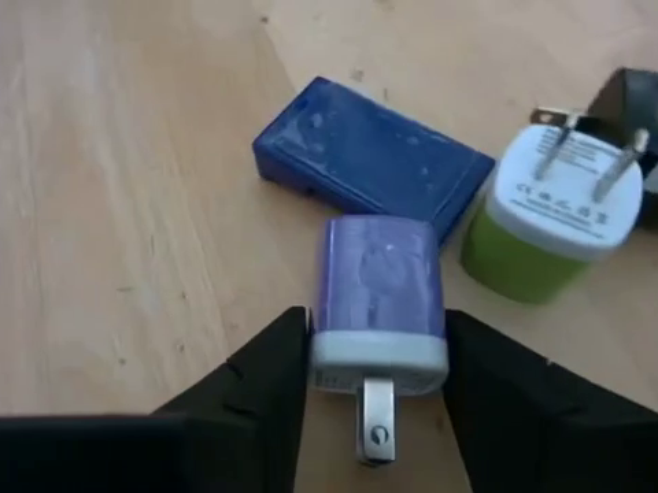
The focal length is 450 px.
[INFO] distant one of the surface at 222,143, the surface at 403,259: The surface at 222,143.
[INFO] camera range to the surface at 78,401: 107 mm.
[INFO] sensor-to-surface at 332,314 distance: 88 mm.
[INFO] depth reading for the small purple plug adapter located at 381,301: 88 mm.
[INFO] larger camera distance the green-and-white plug adapter located at 555,206 or the dark blue flat block located at 374,148: The dark blue flat block.
[INFO] distance between the dark blue flat block located at 374,148 and the green-and-white plug adapter located at 555,206: 49 mm.
[INFO] closest to lens, the surface at 587,317 or the surface at 538,378: The surface at 538,378.
